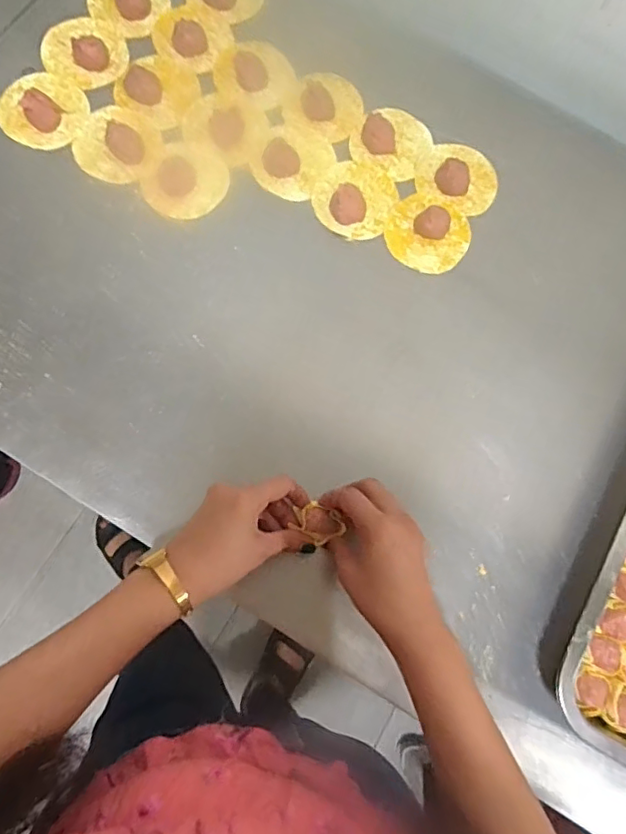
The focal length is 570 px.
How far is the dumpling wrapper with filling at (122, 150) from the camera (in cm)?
54.8
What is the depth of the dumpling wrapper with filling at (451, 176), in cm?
57.4
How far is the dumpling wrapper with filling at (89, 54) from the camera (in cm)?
57.4
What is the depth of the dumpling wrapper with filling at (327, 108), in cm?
58.1
